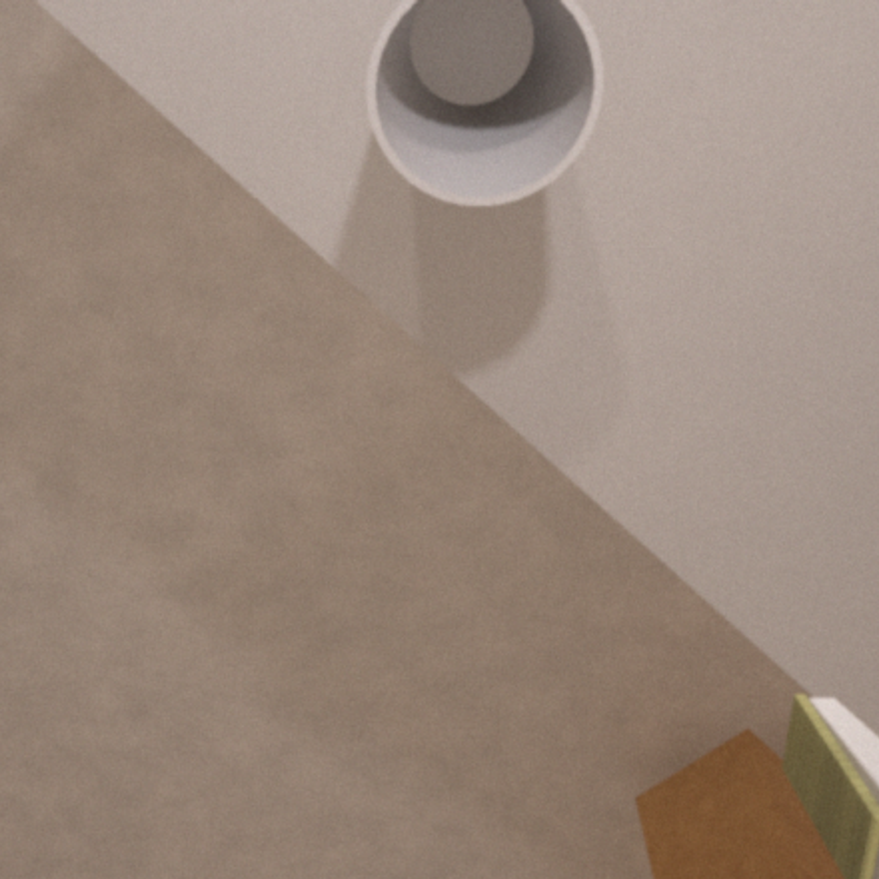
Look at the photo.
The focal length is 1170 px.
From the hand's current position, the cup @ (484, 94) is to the right.
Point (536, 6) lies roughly 36cm from the fingertips.
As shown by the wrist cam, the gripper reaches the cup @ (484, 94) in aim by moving up.
